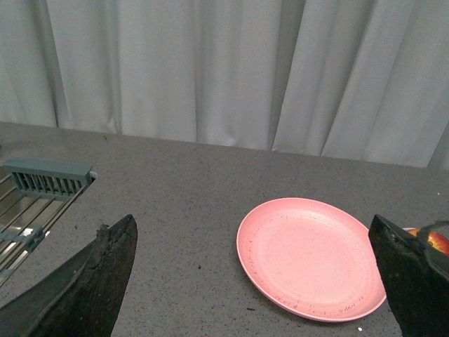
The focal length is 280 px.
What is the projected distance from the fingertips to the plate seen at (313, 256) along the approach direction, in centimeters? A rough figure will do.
Roughly 24 cm.
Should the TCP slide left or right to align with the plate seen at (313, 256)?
Easy: right.
